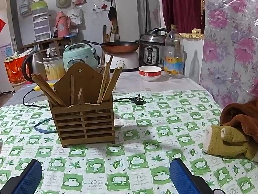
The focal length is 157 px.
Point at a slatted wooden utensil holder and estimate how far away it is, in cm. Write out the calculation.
Position in the image: (85, 126)
Opposite edges: (78, 62), (84, 143)
Size in the image = √((84 − 78)² + (143 − 62)²) = 81 px
True size ≈ 20.0 cm
Depth = focal length × true size ÷ size in the image = 157 × 20.0 ÷ 81 = 38.8 cm
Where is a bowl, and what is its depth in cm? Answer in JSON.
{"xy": [149, 72], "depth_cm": 72.0}
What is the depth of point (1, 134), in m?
0.460
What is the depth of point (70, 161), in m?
0.354
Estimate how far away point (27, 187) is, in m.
0.086
